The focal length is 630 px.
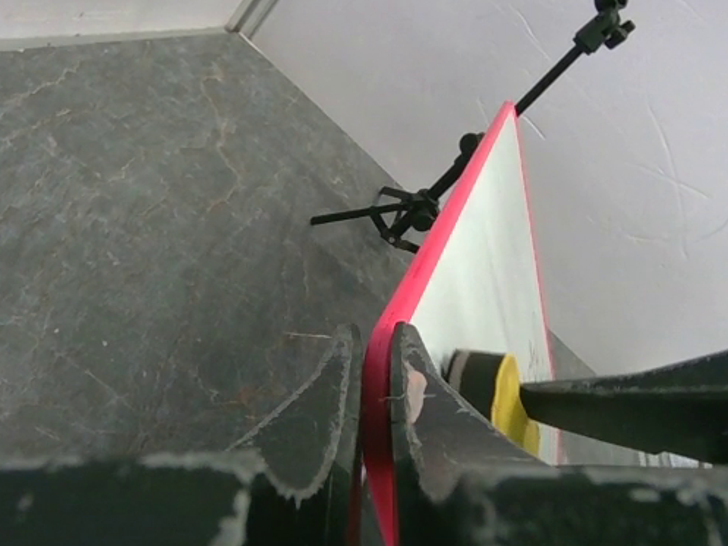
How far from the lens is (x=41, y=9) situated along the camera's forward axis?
1.657ft

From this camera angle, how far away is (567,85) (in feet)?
2.466

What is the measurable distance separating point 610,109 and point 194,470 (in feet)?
2.634

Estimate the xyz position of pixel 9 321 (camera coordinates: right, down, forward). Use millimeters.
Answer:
(-179, 24, 325)

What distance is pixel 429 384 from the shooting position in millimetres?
104

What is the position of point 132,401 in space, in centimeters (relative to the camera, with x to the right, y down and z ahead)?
(-12.3, 6.8, 34.2)

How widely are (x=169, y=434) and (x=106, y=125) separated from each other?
0.853 feet

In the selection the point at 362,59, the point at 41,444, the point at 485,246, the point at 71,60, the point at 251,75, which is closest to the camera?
the point at 485,246

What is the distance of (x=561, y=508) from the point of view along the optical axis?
0.108 ft

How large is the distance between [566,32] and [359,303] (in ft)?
1.411

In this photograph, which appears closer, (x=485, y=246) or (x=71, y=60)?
(x=485, y=246)

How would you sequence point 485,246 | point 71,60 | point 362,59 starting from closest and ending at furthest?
point 485,246, point 71,60, point 362,59

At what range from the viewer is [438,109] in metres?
0.805

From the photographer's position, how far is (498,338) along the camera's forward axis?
0.835ft

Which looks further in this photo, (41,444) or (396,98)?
(396,98)

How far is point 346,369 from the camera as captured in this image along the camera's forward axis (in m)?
0.113

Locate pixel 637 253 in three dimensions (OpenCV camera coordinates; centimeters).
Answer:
(35.2, -2.5, 79.9)

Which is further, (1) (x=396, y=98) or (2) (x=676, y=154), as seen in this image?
(1) (x=396, y=98)

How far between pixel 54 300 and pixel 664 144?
681mm

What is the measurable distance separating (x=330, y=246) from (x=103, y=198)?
21.7cm

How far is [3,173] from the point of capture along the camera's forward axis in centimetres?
38.7

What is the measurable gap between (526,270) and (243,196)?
0.284m

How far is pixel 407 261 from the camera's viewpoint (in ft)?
2.234
